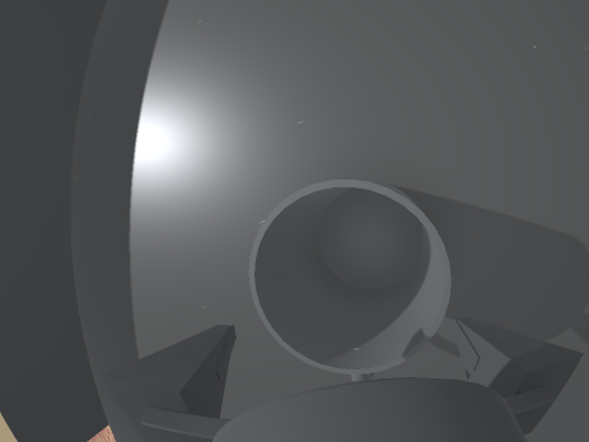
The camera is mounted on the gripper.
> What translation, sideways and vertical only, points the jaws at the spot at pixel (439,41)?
Centering the claw on the spot at pixel (439,41) means moving it 0.088 meters right and 0.143 meters up.
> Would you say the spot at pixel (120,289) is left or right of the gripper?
Relative to the end effector, the spot at pixel (120,289) falls on the left.
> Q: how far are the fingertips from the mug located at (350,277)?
The mug located at (350,277) sits 0.139 meters from the gripper's fingertips.
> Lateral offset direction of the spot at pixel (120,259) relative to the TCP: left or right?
To reach the spot at pixel (120,259), the hand has to go left.
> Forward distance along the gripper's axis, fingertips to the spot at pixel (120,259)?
The remaining forward travel before the fingers are even with the spot at pixel (120,259) is 0.207 meters.
